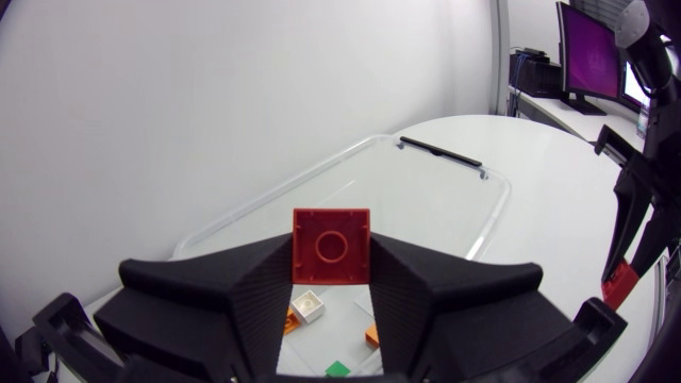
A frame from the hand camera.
By my estimate, the point at (206, 345) is 1in from the camera.
Relative to the camera, the red brick at (332, 246) sits at a depth of 4in.
The camera sees the point at (513, 185) at a depth of 17in.
The depth of the point at (173, 78) is 13in.
